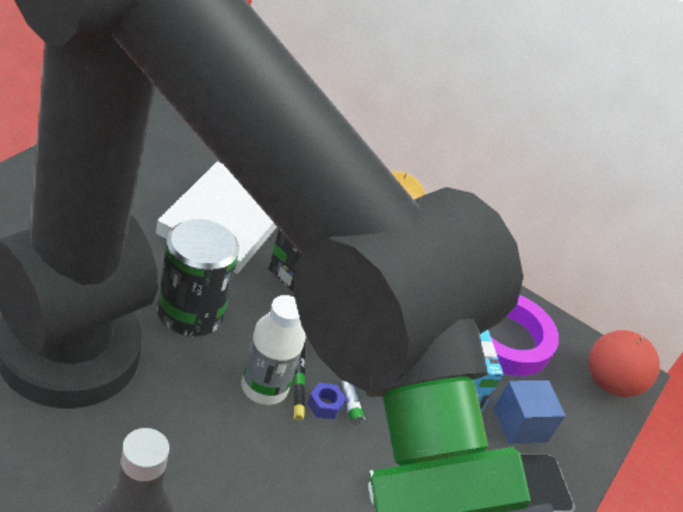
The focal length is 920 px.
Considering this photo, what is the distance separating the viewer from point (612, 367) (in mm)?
1021

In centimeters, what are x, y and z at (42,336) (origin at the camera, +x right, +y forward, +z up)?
(-26.1, 78.4, -7.0)

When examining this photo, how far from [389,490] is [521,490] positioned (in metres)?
0.084

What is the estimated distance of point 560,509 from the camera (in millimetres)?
914

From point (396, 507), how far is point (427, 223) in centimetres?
18.7

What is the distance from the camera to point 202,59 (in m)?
0.575

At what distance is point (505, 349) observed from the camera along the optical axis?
1039 mm

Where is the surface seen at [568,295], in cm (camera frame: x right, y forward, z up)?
(33.3, 136.6, -5.9)

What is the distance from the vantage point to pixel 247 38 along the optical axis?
0.582 metres

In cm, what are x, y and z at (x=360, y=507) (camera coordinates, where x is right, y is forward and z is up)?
(1.8, 86.9, -23.9)

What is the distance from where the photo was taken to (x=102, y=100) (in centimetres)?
64.4

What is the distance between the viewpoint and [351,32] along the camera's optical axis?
1.354 metres

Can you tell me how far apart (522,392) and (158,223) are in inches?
17.73

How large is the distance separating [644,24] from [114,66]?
733 millimetres

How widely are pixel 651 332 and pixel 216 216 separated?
25.54 inches

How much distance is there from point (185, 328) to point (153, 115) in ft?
1.318

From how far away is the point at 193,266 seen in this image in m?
0.897

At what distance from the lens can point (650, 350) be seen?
102.8cm
